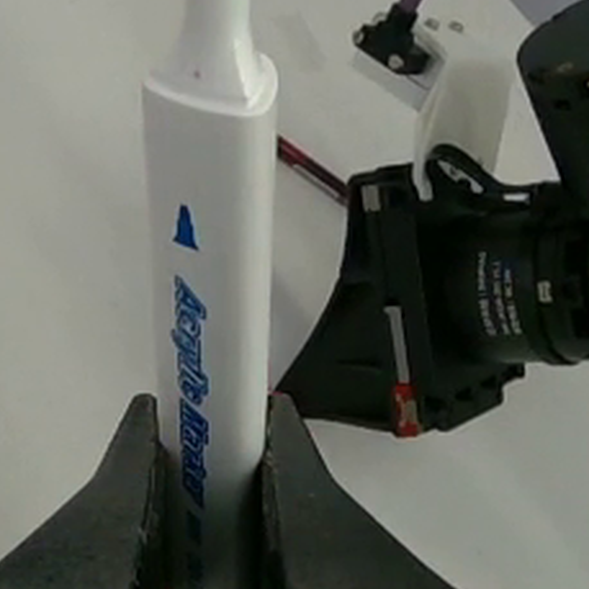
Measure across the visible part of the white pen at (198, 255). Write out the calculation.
Actual span: about 1.1 cm
Edges: (153, 255), (271, 255)
Span in pixels = 271 - 153 = 118 px
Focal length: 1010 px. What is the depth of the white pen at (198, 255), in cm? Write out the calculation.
Distance from the camera = focal length * actual span / span in pixels = 1010 * 1.1 / 118 = 9.4 cm
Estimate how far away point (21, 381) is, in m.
0.406
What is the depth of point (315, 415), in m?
0.429
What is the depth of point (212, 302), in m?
0.099
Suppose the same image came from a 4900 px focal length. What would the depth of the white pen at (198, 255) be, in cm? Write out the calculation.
Distance from the camera = focal length * actual span / span in pixels = 4900 * 1.1 / 118 = 45.7 cm
